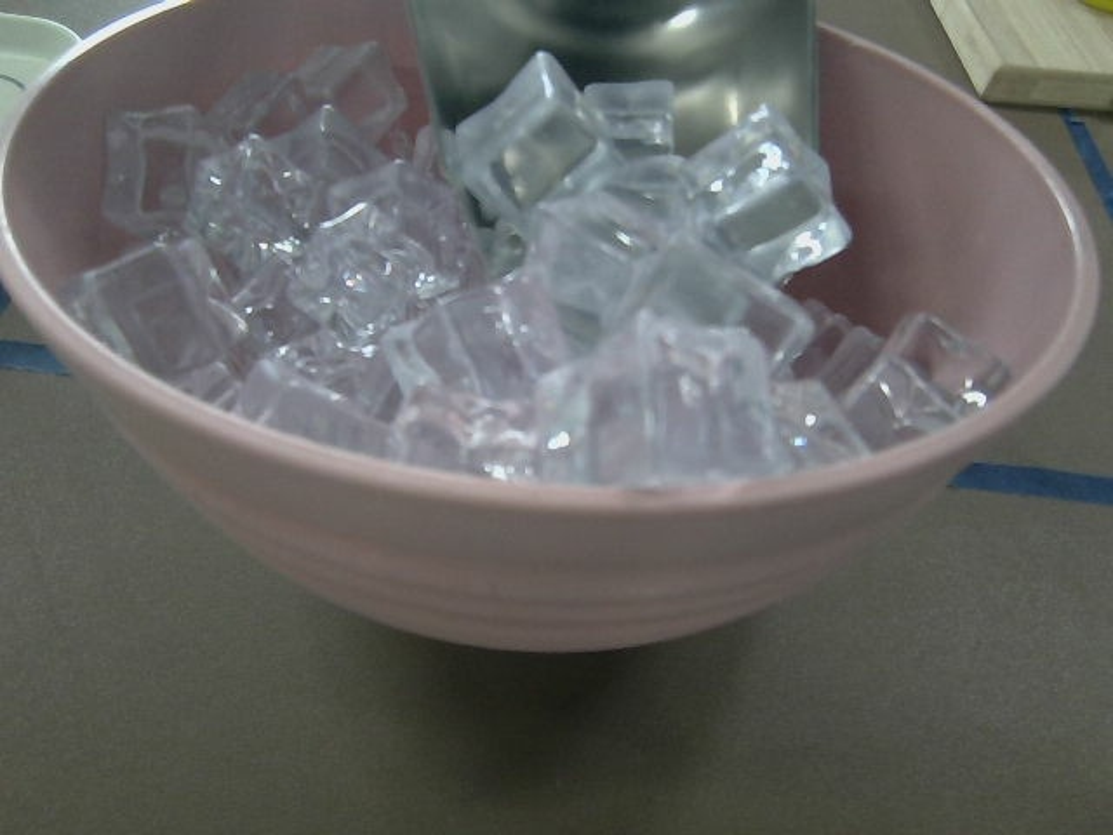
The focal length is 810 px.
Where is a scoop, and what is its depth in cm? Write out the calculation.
Location: (736, 56)
Edge pixels: (423, 77), (816, 77)
Span in pixels = 816 - 423 = 393 px
Actual span ~ 9.7 cm
Distance = focal length * actual span / span in pixels = 810 * 9.7 / 393 = 20.0 cm
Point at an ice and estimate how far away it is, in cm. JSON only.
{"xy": [446, 430], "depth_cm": 13.6}
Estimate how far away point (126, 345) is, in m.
0.146
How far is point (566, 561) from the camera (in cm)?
10.8
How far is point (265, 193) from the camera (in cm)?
18.2
